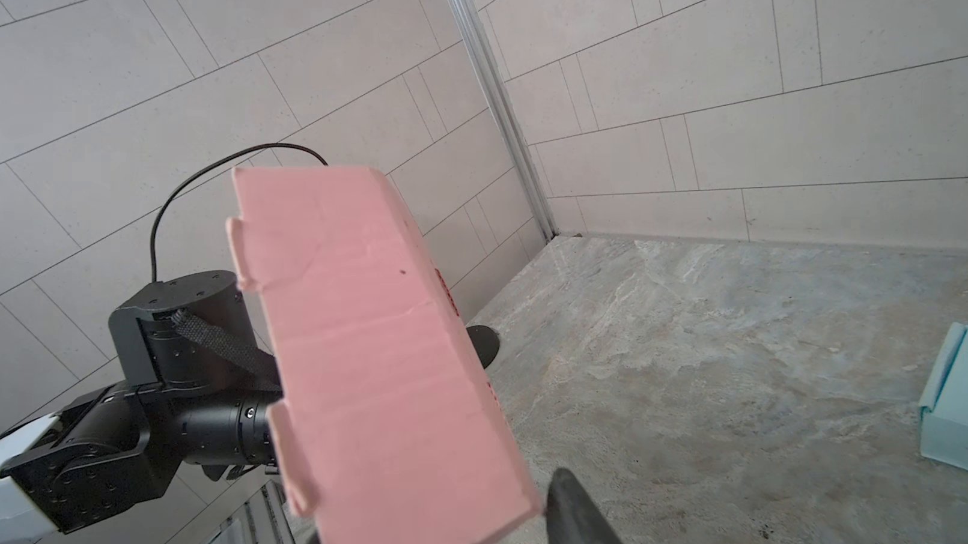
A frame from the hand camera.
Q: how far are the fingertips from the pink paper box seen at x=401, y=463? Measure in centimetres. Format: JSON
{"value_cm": 2.5}
